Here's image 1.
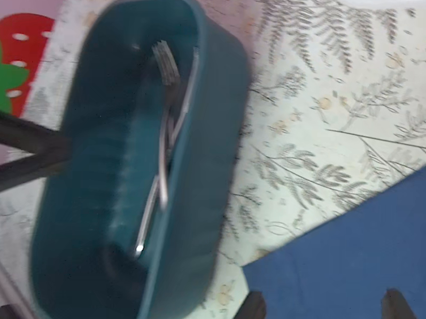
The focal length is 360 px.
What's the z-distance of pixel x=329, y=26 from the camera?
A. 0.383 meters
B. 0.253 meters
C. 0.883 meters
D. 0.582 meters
B

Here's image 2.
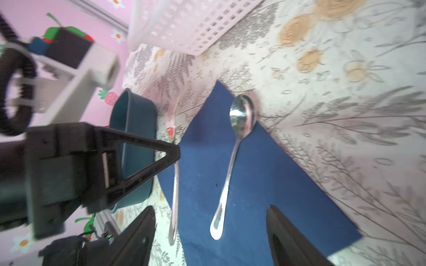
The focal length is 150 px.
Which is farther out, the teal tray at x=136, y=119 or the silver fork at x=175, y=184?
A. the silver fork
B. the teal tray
B

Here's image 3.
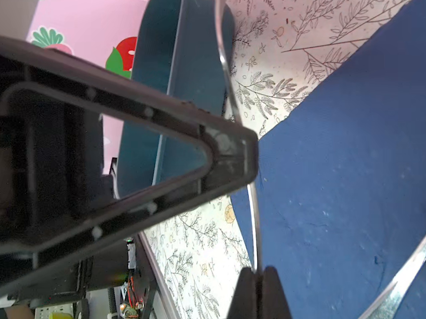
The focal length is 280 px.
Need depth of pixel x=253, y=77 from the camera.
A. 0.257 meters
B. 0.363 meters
A

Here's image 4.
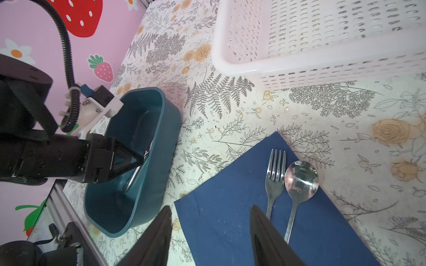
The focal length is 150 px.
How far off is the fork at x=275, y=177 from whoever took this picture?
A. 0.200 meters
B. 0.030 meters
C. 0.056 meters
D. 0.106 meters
A

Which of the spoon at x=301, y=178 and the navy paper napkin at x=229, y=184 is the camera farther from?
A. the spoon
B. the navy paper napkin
B

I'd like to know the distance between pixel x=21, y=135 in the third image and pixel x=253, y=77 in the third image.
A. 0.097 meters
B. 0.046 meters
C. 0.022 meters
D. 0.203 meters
D

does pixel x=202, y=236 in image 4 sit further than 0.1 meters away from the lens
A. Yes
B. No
A

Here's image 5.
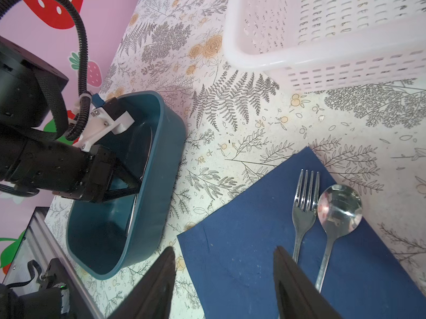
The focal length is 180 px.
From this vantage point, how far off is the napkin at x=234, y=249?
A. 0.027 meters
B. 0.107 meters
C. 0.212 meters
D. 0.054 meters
C

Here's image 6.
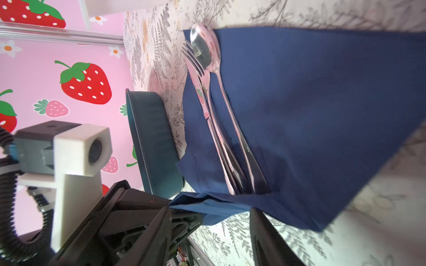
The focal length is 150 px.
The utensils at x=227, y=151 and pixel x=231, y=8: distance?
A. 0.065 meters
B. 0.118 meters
B

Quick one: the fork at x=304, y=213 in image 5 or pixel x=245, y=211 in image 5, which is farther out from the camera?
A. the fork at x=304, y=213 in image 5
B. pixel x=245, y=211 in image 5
B

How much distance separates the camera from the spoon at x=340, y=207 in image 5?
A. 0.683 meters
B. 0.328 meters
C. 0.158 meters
C

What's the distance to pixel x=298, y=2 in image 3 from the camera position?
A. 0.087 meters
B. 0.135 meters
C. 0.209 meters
C

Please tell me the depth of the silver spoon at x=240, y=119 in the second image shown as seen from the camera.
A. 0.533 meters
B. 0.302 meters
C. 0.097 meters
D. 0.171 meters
D

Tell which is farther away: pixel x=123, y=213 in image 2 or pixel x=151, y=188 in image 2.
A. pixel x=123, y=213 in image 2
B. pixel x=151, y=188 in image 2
A

